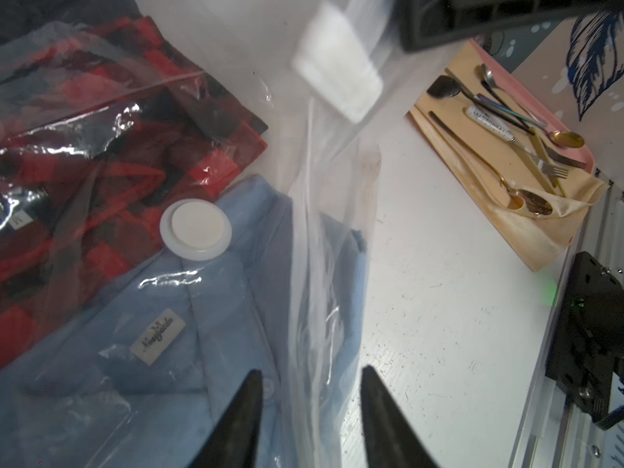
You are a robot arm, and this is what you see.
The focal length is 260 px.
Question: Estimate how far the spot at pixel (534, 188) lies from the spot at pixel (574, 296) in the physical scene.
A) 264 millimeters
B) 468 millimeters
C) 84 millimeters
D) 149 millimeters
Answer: D) 149 millimeters

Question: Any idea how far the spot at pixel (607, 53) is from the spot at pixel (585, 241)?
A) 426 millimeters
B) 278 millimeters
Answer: B) 278 millimeters

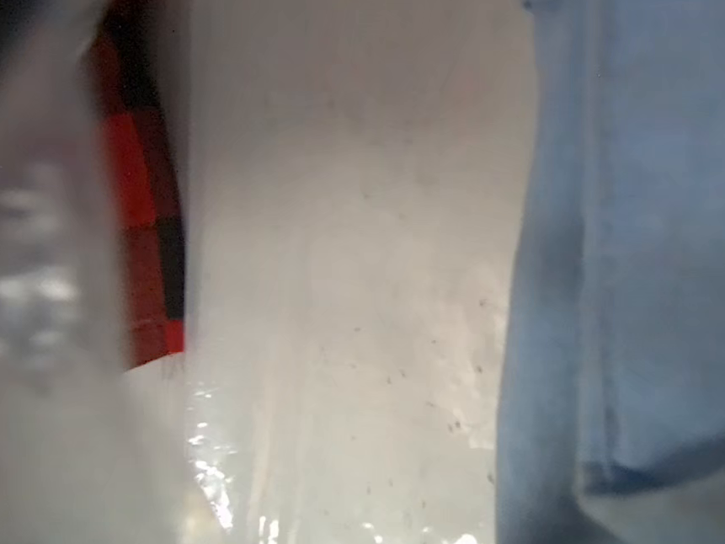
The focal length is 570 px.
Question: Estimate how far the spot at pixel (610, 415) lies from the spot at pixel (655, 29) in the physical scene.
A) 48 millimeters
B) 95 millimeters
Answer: A) 48 millimeters

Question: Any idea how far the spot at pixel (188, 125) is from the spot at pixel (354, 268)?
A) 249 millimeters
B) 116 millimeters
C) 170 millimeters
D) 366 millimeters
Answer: B) 116 millimeters

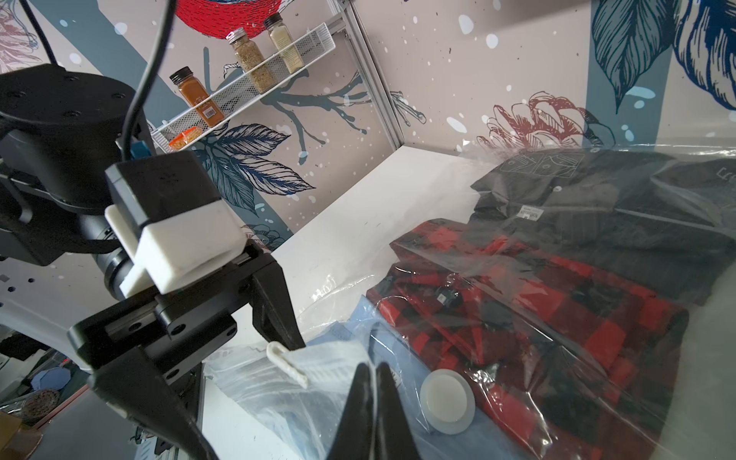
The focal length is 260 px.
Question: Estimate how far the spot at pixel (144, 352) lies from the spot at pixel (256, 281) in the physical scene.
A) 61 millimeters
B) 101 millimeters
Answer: A) 61 millimeters

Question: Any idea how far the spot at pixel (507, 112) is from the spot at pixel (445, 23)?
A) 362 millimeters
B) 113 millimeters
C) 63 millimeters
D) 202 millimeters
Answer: D) 202 millimeters

